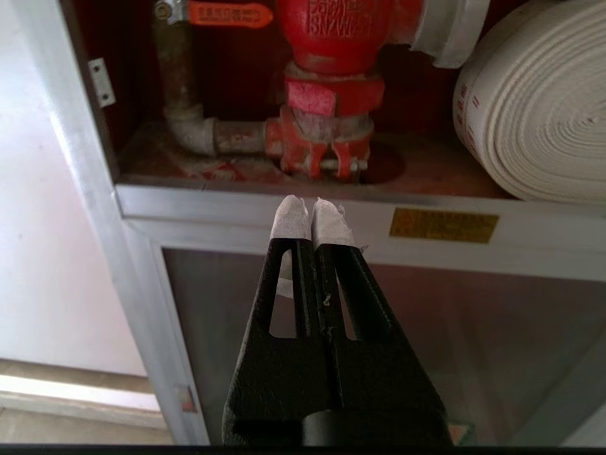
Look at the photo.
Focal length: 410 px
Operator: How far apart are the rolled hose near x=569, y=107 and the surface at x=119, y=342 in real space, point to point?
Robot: around 98 cm
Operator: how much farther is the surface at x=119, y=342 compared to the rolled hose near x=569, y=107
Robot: around 61 cm
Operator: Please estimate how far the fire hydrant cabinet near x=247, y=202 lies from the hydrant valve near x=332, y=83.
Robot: around 13 cm
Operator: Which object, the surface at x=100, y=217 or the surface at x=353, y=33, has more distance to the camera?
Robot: the surface at x=100, y=217
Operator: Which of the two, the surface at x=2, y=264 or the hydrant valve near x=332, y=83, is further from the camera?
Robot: the surface at x=2, y=264
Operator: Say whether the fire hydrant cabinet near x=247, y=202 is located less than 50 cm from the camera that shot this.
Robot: yes
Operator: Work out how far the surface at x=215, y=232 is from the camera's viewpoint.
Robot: around 42 cm
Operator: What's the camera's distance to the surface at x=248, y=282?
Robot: around 47 cm
